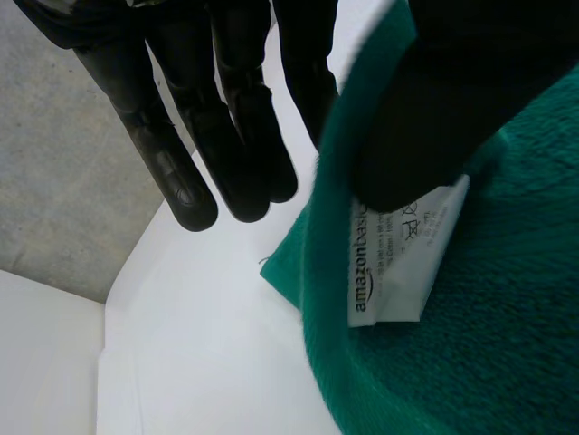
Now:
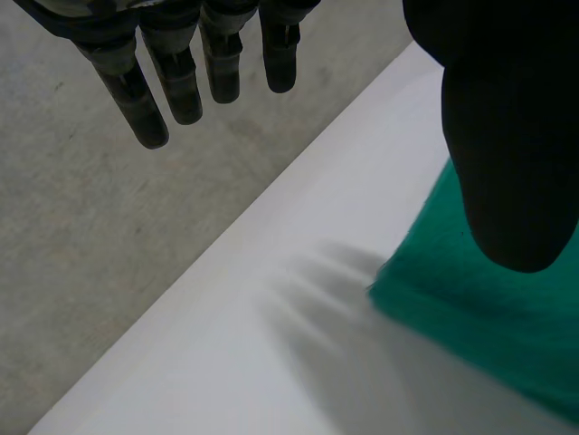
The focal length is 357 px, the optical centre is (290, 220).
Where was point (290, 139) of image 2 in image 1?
out of view
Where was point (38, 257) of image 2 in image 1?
[71, 123]
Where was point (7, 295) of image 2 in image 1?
[55, 164]
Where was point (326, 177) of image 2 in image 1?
out of view
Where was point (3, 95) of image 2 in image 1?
out of view
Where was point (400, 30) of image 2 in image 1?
out of view
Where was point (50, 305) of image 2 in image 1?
[96, 170]
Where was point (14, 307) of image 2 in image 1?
[65, 175]
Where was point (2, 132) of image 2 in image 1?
out of view
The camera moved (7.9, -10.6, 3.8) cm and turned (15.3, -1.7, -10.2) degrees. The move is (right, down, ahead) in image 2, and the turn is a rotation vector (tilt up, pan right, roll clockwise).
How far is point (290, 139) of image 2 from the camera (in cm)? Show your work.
In image 1: out of view, so can't triangulate
Depth ≈ 63.7 cm
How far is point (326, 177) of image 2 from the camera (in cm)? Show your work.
In image 1: out of view, so can't triangulate
Depth ≈ 44.6 cm
